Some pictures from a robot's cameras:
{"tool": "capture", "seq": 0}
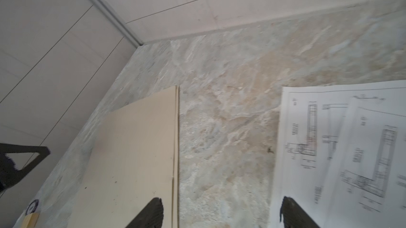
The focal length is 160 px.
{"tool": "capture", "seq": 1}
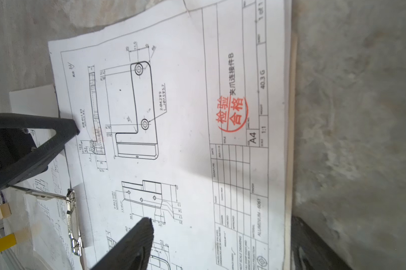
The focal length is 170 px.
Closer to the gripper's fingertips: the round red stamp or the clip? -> the round red stamp
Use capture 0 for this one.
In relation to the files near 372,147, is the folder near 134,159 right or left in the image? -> left
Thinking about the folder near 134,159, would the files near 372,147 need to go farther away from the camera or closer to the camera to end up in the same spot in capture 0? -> farther
